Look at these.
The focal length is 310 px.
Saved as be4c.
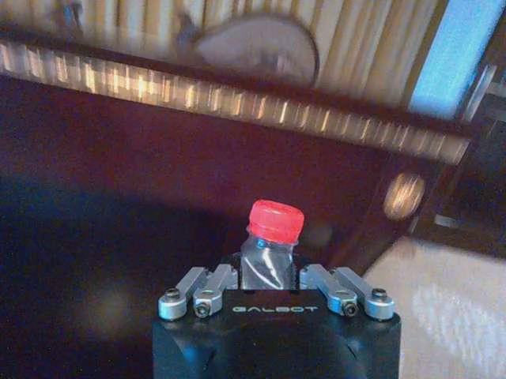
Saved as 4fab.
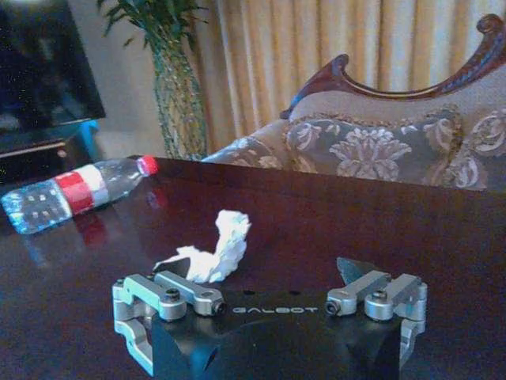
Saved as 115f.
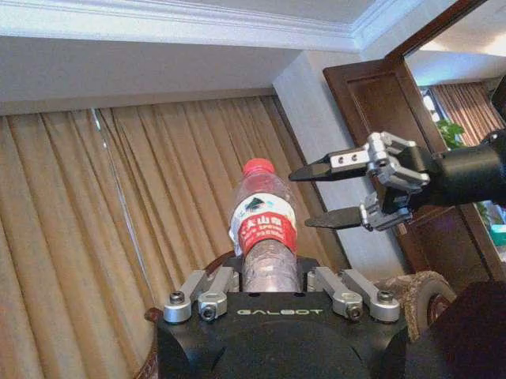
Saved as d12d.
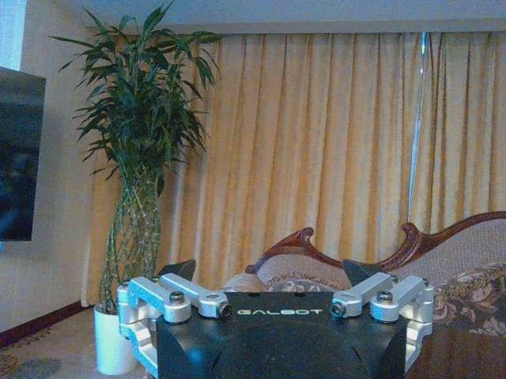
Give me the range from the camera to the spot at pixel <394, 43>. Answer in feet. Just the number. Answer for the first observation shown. 7.6
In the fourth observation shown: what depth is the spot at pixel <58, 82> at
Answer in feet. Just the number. 7.2
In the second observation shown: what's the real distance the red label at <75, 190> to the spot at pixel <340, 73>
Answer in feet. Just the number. 4.6
